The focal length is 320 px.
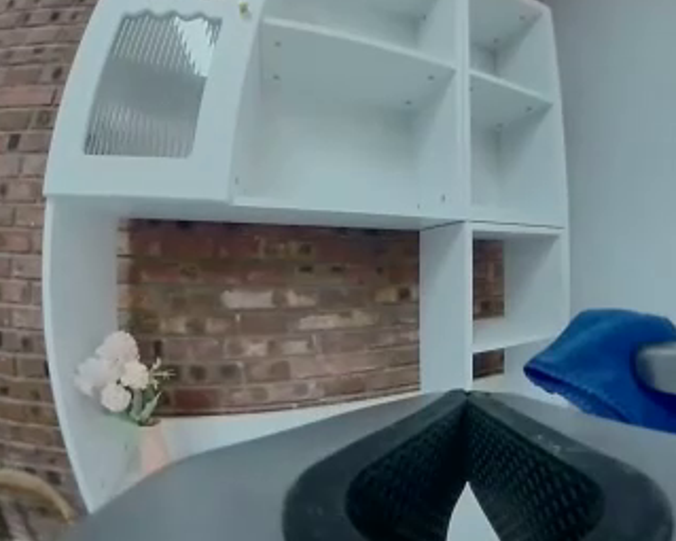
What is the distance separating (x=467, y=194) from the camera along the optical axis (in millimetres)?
549

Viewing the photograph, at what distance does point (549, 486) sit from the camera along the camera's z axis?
5.7 cm

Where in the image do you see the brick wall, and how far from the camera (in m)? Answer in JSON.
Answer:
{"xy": [259, 304], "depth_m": 0.798}

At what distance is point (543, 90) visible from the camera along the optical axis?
1.986 feet

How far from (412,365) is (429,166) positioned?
1.770ft

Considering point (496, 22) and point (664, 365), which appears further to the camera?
point (496, 22)

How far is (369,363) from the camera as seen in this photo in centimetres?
84.7

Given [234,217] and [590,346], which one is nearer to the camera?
[590,346]

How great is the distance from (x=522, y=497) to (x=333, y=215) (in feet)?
1.732

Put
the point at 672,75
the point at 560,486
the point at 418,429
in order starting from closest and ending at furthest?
the point at 560,486 → the point at 418,429 → the point at 672,75

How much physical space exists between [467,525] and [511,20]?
45.64 inches

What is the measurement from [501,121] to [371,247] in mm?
495

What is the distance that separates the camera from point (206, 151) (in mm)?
457

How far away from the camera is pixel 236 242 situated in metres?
0.784

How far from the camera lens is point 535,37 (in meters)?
0.616

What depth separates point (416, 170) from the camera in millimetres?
737

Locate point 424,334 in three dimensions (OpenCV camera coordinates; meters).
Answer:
(0.201, 0.156, 0.747)

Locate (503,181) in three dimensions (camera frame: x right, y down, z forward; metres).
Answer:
(0.451, -0.252, 0.786)
